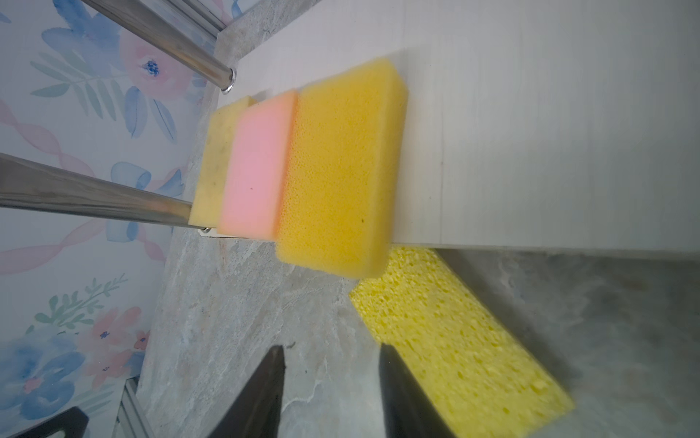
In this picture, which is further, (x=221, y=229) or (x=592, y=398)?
(x=221, y=229)

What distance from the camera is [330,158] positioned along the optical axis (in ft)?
0.471

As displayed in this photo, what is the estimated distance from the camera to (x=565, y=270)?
0.466 feet

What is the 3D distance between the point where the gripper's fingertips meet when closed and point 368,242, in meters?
0.052

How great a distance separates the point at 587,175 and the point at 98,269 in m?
0.646

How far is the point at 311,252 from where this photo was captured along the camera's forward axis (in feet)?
0.464

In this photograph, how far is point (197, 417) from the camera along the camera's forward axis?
33.6cm

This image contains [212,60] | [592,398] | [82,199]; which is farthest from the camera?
[212,60]

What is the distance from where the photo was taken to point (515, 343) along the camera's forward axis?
0.138 meters

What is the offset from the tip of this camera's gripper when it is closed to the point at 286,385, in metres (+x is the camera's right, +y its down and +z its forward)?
(-0.046, 0.110, 0.158)

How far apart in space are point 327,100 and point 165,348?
48.4 cm

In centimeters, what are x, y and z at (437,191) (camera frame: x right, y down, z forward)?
(5.5, -1.4, 12.9)

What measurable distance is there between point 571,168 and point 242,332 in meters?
0.333

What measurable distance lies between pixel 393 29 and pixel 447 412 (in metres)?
0.233

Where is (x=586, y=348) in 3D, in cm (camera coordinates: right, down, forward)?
(13.8, 6.5, 13.2)

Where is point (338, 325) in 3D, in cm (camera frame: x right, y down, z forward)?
(0.6, 9.2, 22.7)

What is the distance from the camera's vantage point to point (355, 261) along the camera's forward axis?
0.404ft

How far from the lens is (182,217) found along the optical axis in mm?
249

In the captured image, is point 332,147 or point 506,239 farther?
point 332,147

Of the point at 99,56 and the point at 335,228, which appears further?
the point at 99,56

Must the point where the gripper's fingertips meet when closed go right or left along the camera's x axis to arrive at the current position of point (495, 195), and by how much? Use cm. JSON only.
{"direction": "right", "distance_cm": 7.6}

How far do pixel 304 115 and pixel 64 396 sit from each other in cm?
64.8

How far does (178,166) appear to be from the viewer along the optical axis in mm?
537

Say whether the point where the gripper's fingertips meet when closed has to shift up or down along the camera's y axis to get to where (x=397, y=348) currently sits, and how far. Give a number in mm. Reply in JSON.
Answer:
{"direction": "down", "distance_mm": 37}

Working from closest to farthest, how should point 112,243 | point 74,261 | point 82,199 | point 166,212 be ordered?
1. point 82,199
2. point 166,212
3. point 74,261
4. point 112,243

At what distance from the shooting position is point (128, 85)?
1.506 feet

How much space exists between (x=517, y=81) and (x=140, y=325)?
68.8 cm
